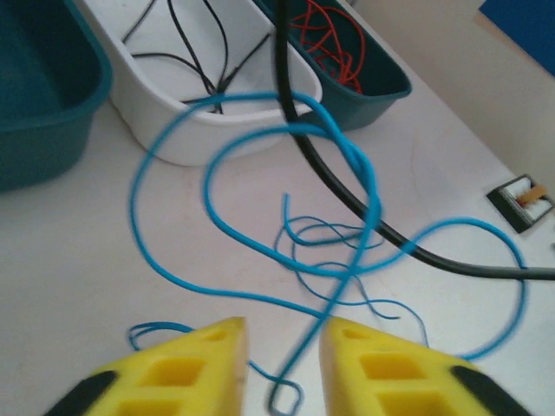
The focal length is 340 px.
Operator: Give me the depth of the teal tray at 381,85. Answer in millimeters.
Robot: It's roughly 427mm from the lens.
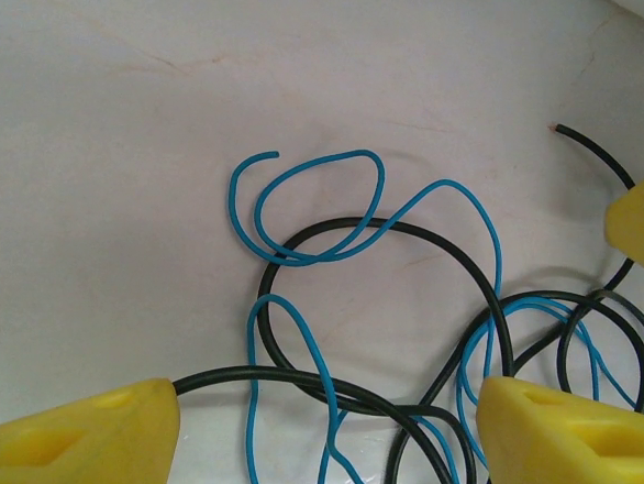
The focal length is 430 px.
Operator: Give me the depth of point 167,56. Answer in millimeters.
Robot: It's roughly 117mm from the lens.
